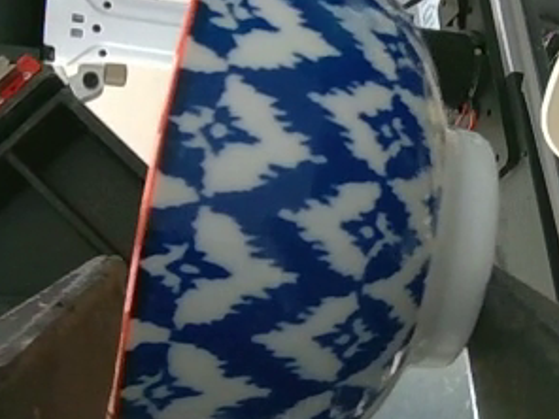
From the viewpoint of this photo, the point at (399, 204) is 10.5 cm away.
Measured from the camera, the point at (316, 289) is 10.0 cm away.
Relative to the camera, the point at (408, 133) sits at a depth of 10.6 cm.
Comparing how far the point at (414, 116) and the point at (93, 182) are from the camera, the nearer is the point at (414, 116).
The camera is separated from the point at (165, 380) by 9.9 cm.
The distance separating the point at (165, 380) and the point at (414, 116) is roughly 5.1 cm.
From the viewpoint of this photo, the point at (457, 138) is 12.5 cm away.
